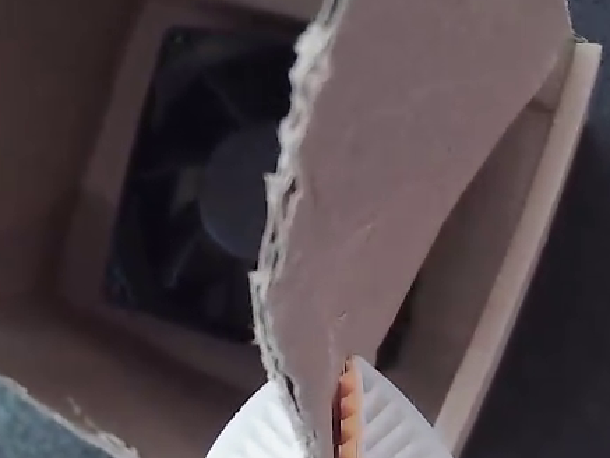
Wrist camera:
[INFO] the surface at (152, 363) z-depth: 256 mm
[INFO] cooling fan pixel: (217, 189)
[INFO] depth reading for the surface at (584, 302): 229 mm
